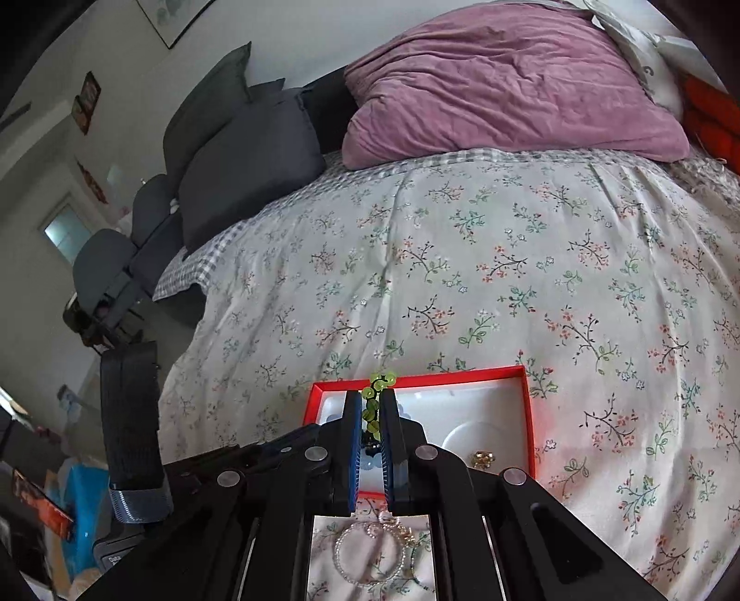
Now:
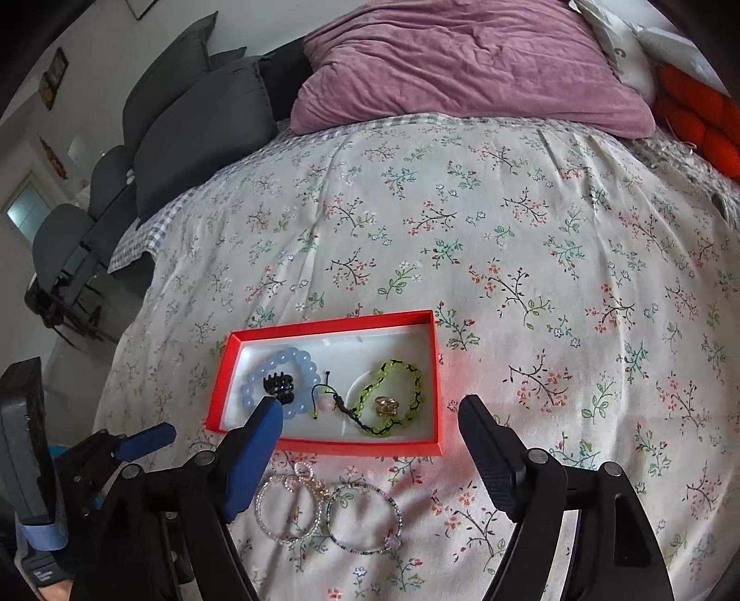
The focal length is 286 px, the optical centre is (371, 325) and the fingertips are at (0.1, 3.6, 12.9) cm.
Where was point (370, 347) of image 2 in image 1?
[463, 401]
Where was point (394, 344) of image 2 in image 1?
[487, 398]
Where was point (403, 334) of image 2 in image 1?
[496, 388]
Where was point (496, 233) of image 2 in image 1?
[565, 278]
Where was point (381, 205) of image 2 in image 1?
[452, 249]
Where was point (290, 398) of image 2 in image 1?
[375, 451]
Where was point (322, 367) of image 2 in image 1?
[415, 418]
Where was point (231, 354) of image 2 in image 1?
[313, 405]
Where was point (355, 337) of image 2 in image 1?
[448, 391]
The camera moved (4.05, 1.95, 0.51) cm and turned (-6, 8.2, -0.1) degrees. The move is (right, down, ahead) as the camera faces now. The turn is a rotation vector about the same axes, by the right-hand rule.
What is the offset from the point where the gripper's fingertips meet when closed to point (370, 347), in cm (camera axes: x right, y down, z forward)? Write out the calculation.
Match in image 1: (463, 401)
Lens distortion: too large to triangulate
Depth by eye: about 21.4 cm
Right of the camera = (x - centre x) * depth / focal length = (370 - 371) * 21.4 / 286 = -0.1 cm
Down from the camera = (y - centre y) * depth / focal length = (347 - 325) * 21.4 / 286 = 1.6 cm
From the fingertips = (right, down, depth) - fingertips = (-0.1, 1.6, 21.4) - (0.1, 3.6, 12.9) = (-0.2, -2.0, 8.5) cm
Is that point where the fingertips would close? no
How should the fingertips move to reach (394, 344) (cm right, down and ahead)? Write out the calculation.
Match in image 1: (487, 398)
Lens distortion: too large to triangulate
Depth by eye: about 20.7 cm
Right of the camera = (x - centre x) * depth / focal length = (394 - 371) * 20.7 / 286 = 1.7 cm
Down from the camera = (y - centre y) * depth / focal length = (344 - 325) * 20.7 / 286 = 1.4 cm
From the fingertips = (right, down, depth) - fingertips = (1.7, 1.4, 20.7) - (0.1, 3.6, 12.9) = (1.6, -2.2, 7.8) cm
Is that point where the fingertips would close? no
